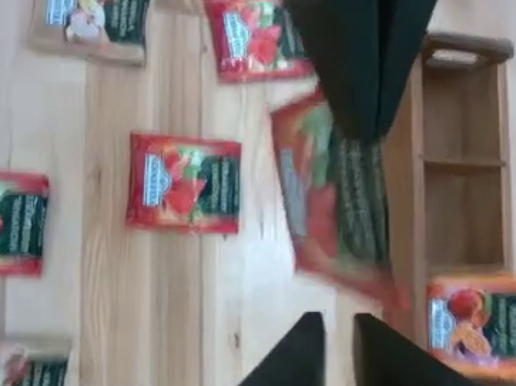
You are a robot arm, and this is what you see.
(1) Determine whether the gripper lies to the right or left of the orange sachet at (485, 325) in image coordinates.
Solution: left
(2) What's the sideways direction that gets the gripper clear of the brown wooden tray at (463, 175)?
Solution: left
